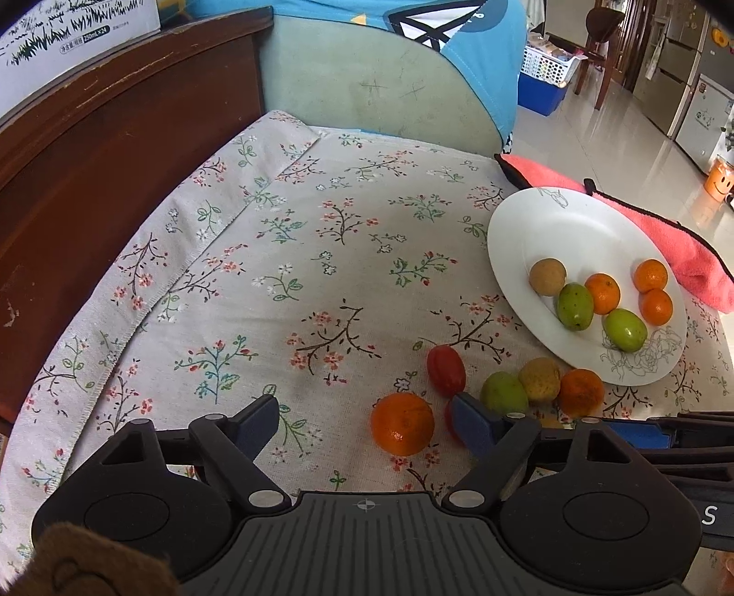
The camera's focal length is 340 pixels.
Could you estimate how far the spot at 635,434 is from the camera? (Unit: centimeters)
12.4
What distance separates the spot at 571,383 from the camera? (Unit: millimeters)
171
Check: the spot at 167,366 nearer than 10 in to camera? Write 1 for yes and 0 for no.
1
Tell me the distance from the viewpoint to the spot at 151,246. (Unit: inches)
8.5
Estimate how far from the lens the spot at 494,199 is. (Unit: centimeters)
30.6
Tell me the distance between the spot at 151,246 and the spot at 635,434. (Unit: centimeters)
32.7
